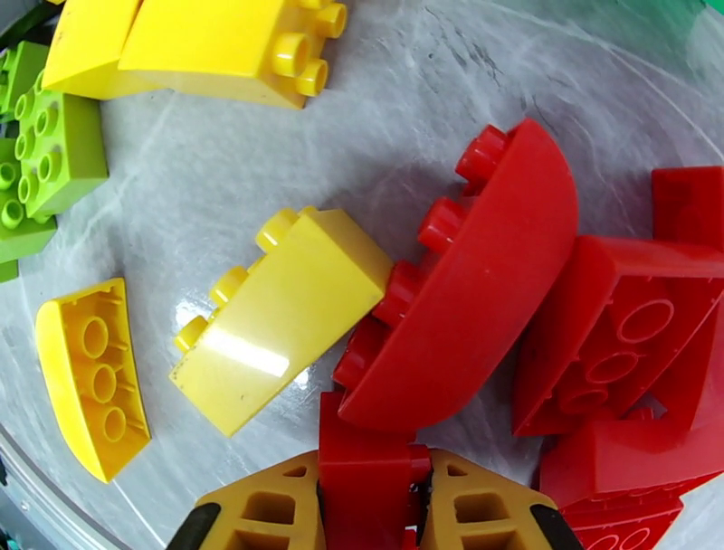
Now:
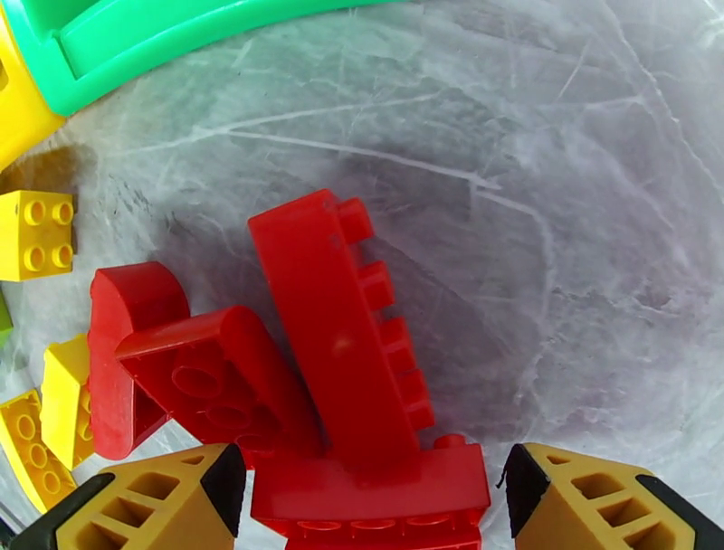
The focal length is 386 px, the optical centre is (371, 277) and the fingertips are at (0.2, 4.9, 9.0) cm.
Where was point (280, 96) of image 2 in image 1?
[653, 48]
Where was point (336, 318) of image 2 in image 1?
out of view
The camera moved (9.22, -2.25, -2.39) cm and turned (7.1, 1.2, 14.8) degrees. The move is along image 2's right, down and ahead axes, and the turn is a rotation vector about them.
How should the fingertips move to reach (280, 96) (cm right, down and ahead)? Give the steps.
In image 1: (653, 48)
Lens distortion: too large to triangulate
Depth by eye: about 10.6 cm
Right of the camera: about -2.8 cm
Down from the camera: about -5.6 cm
Offset = (right, down, depth) - fingertips = (-2.8, -5.6, 10.6) - (0.2, 4.9, 9.0) = (-3.0, -10.5, 1.6) cm
Would closing now pinch that exact spot? no
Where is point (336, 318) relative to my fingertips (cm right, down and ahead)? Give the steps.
In image 1: out of view, so can't triangulate
Depth by eye: about 8.0 cm
Right of the camera = (x - centre x) * depth / focal length = (336 - 371) * 8.0 / 386 = -0.7 cm
Down from the camera = (y - centre y) * depth / focal length = (318 - 277) * 8.0 / 386 = 0.8 cm
Offset = (right, down, depth) - fingertips = (-0.7, 0.8, 8.0) - (0.2, 4.9, 9.0) = (-0.9, -4.1, -1.0) cm
Would closing now pinch that exact spot? no
